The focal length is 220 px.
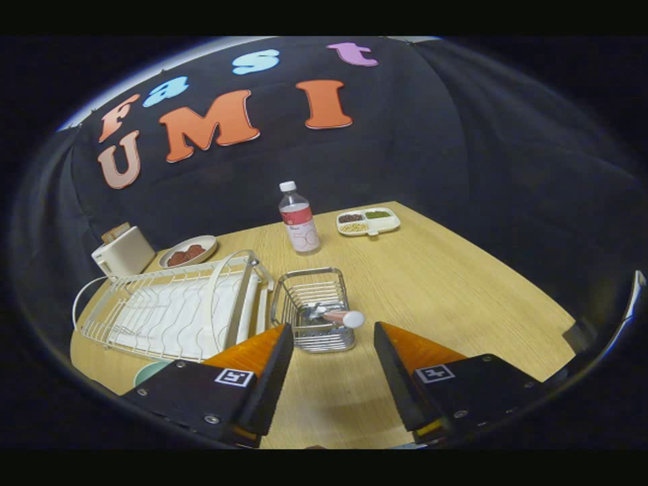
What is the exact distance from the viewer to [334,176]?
0.697 m

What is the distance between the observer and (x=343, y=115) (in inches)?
23.36

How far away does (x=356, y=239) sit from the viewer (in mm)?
503

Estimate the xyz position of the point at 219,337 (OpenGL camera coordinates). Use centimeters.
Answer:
(-15.4, -15.6, -26.9)

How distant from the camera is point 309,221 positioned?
0.438 metres

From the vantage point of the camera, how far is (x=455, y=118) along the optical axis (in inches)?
23.59

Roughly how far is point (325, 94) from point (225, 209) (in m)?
0.553

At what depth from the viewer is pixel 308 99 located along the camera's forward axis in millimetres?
554

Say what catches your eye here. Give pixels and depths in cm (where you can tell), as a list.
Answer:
- wooden table (460, 297): 27.0 cm
- cream toaster (122, 253)
- wire basket (314, 307)
- white wire dish rack (176, 314)
- plate (150, 370)
- water bottle (299, 219)

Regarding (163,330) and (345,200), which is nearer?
(163,330)

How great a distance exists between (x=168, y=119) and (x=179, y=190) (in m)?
0.314

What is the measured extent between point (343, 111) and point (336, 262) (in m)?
0.548

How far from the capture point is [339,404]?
0.165 metres

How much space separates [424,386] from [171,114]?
2.985ft

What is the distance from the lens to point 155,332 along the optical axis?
0.278 m

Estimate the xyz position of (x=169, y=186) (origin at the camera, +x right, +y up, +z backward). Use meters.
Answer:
(-0.550, 0.238, -0.630)

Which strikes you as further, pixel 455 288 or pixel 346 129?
pixel 346 129

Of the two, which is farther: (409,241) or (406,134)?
(406,134)
